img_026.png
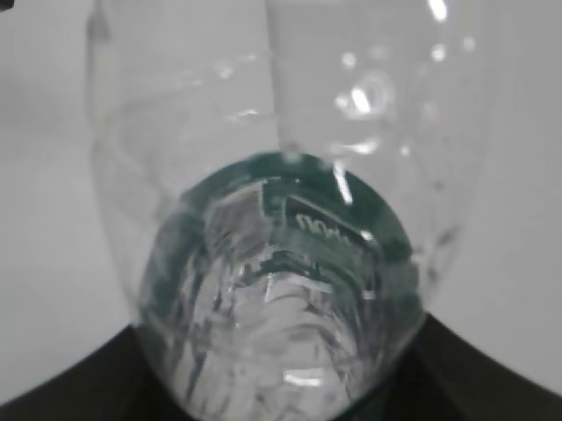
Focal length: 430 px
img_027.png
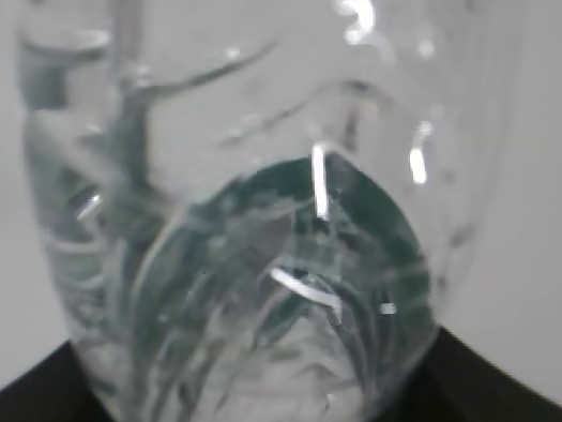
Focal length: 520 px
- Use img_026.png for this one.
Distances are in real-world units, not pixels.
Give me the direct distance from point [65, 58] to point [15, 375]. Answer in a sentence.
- Measured in 3D, the distance from point [65, 58] to point [15, 375] is 10.2 inches.
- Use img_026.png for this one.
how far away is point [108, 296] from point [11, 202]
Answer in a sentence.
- As the crow flies, point [11, 202] to point [108, 296] is 4.3 inches.
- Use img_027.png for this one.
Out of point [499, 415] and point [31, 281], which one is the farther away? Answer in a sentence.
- Of the pair point [499, 415] and point [31, 281], the one farther out is point [31, 281].
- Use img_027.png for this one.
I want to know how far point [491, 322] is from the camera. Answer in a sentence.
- From where the picture was taken, point [491, 322] is about 14.5 inches away.
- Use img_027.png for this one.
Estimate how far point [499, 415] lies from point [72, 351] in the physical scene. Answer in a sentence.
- distance from point [72, 351] to point [499, 415] is roughly 2.5 inches
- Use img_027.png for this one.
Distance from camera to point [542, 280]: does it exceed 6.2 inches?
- yes
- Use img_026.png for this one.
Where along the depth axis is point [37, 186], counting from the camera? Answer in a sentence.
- Point [37, 186] sits 13.4 inches from the camera.
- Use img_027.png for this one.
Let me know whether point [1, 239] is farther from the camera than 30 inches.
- no
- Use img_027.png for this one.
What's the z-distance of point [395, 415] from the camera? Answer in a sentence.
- The estimated depth of point [395, 415] from the camera is 3.9 inches.
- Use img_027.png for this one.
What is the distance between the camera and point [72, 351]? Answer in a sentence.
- Relative to the camera, point [72, 351] sits at a depth of 3.4 inches.
